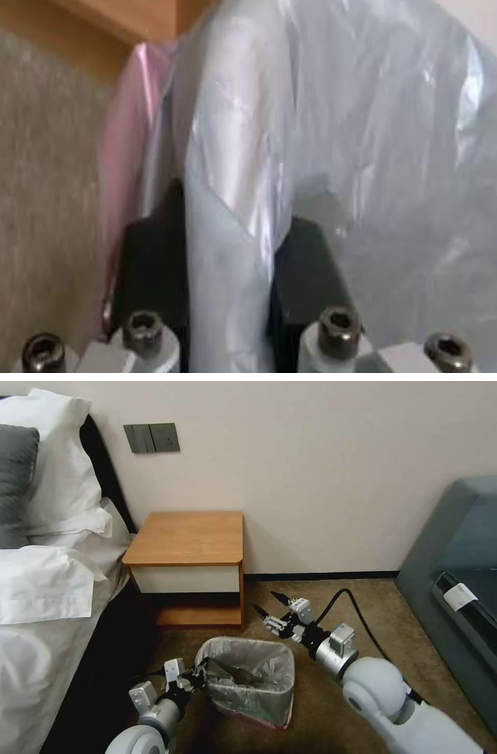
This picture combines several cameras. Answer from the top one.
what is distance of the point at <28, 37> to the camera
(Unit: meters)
0.441 meters
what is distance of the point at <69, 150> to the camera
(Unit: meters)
0.444 meters
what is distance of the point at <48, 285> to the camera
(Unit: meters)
0.390 meters
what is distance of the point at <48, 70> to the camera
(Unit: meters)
0.450 meters
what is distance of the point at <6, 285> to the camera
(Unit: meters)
0.372 meters
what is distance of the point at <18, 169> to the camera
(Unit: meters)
0.409 meters
